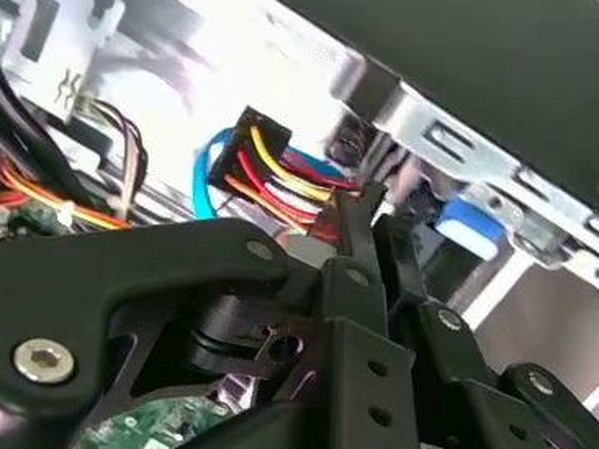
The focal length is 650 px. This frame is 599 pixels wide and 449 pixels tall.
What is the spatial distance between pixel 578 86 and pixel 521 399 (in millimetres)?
72

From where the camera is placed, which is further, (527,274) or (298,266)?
(527,274)

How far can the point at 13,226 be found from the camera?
34.1 centimetres

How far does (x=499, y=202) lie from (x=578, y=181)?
24 mm

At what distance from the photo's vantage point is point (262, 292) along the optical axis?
0.109 m

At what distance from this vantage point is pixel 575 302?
250 millimetres

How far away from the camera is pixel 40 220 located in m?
0.348

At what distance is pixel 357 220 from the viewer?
0.145m

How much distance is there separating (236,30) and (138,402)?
0.089 meters

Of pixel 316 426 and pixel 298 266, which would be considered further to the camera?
pixel 298 266

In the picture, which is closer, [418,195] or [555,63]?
[555,63]

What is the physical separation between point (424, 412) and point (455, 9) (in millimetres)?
85

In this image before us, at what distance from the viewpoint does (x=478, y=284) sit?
184mm

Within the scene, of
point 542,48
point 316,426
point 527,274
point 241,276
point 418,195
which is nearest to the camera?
point 316,426

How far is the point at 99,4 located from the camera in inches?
10.36

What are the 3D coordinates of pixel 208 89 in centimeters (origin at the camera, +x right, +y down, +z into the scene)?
(-4.5, -6.6, 32.9)

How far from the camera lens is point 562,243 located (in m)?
0.176

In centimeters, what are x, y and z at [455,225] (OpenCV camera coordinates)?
(4.1, 0.0, 16.8)

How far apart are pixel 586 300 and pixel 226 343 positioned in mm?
179

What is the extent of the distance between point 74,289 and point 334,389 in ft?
0.116

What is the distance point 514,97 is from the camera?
0.145m

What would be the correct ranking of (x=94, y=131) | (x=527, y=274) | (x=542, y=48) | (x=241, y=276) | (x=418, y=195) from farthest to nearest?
1. (x=94, y=131)
2. (x=527, y=274)
3. (x=418, y=195)
4. (x=542, y=48)
5. (x=241, y=276)

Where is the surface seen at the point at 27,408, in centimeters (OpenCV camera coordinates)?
(-2.7, 1.9, 6.4)
